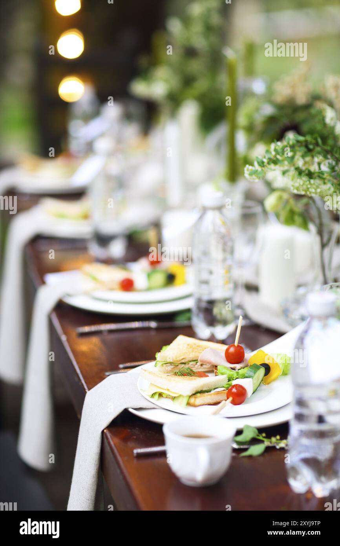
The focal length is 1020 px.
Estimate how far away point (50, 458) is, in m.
1.93
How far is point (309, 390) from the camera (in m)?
1.21
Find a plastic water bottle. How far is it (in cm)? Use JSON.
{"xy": [212, 269], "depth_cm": 169.3}
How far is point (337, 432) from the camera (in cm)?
121.6
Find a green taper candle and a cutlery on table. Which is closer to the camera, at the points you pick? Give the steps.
Green taper candle: at (231, 116), depth ≈ 212.7 cm
Cutlery on table: at (162, 449), depth ≈ 128.4 cm
Depths: 128.4 < 212.7
Closer: cutlery on table
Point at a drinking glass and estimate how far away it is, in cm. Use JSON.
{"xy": [244, 248], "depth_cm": 180.4}
